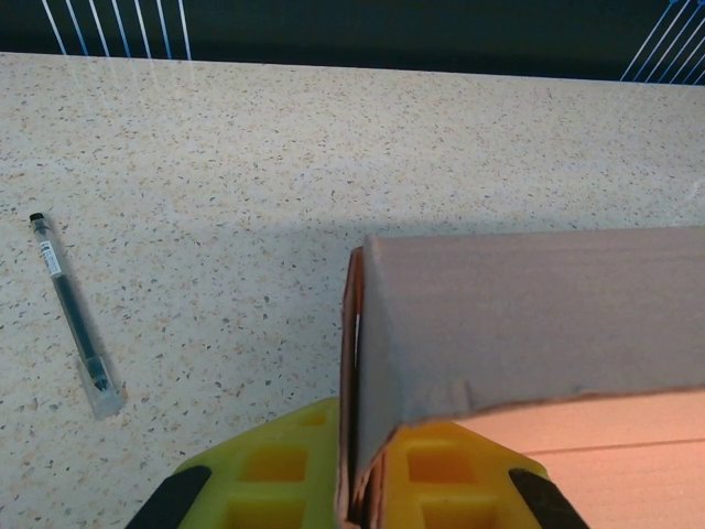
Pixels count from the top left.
the surface at <343, 56> / the surface at <198, 450> distance:
39.4 cm
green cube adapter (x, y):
Not in this picture
the thin dark pen depth from viewpoint:
23.0 cm
